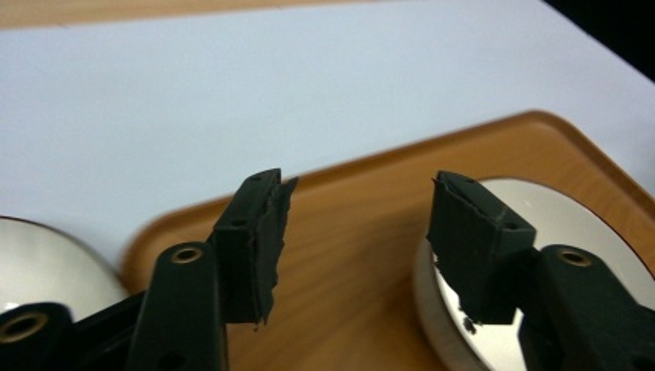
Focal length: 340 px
Depth order question: does the spot at (499,200) come after the tray at (348,255) going away from the camera?
[a] Yes
[b] No
[b] No
What's the camera's distance to the spot at (325,184)?
[a] 23.2 cm
[b] 53.5 cm
[c] 35.3 cm
[d] 15.3 cm
[a] 23.2 cm
What's farther from the viewpoint: the spot at (607,238) or the spot at (558,149)?
[a] the spot at (607,238)
[b] the spot at (558,149)
[b] the spot at (558,149)
Any idea how far the spot at (264,95) is from the spot at (464,119)?
[a] 5.9 cm
[b] 12.5 cm
[c] 8.6 cm
[d] 18.1 cm
[d] 18.1 cm
How far back from the lens is the spot at (264,95)?
[a] 14.3 cm
[b] 28.0 cm
[b] 28.0 cm
Quick check: how far is the tray at (348,255) from the spot at (325,184)?
[a] 5.2 cm
[b] 1.2 cm
[c] 10.9 cm
[d] 2.5 cm
[a] 5.2 cm
